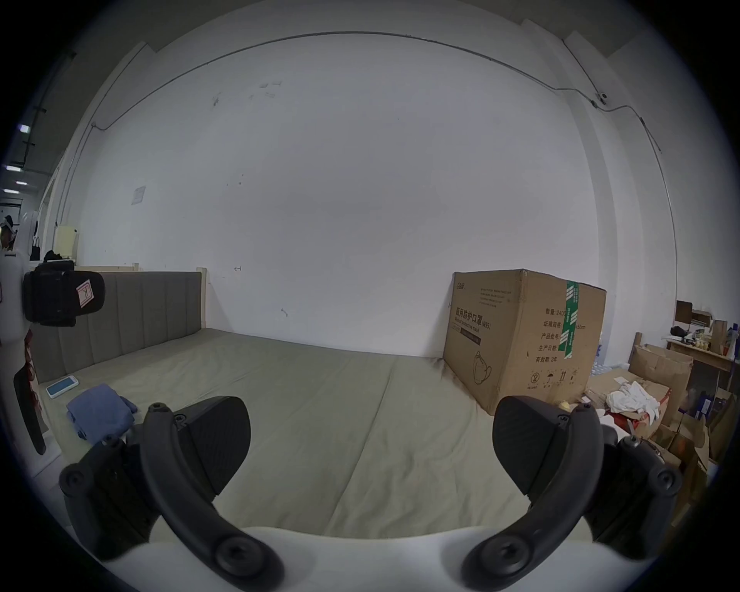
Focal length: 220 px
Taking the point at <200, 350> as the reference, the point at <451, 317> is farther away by 343 mm.
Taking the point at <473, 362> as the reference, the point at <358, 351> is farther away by 350 mm.
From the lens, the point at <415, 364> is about 1051 mm away.
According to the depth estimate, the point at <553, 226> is 1103 mm from the camera.
